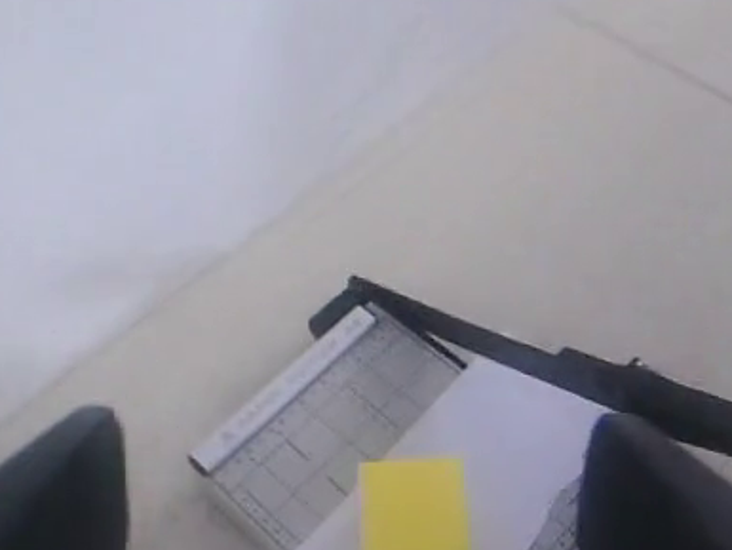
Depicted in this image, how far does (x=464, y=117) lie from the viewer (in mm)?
832

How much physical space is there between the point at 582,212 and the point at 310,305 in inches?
9.41

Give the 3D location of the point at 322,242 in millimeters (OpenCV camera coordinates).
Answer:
(-36, -27, 759)

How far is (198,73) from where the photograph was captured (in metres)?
0.620

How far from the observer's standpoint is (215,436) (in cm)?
61.3

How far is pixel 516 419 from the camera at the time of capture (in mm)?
616

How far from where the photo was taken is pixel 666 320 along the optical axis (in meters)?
0.696

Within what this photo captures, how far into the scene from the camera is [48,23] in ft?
1.680

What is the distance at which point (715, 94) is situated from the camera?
2.741 ft

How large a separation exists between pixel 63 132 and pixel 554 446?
371 millimetres

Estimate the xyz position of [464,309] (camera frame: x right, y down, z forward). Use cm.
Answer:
(7.7, 2.7, 71.2)

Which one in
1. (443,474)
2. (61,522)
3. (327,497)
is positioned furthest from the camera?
(327,497)

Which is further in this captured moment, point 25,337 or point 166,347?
point 166,347

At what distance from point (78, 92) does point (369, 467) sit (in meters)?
0.285

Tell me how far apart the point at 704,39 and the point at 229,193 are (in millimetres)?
486

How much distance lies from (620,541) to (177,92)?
55.7cm

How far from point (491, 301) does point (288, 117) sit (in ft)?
0.709

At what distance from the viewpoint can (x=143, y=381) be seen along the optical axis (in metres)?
0.694

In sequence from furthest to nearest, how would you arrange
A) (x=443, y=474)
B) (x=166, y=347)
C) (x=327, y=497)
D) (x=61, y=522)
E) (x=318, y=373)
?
(x=166, y=347)
(x=318, y=373)
(x=327, y=497)
(x=443, y=474)
(x=61, y=522)

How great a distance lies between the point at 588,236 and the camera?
74.5 centimetres

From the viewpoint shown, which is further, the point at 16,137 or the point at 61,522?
the point at 16,137

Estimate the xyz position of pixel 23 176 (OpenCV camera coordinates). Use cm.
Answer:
(-20.9, -6.1, 55.9)
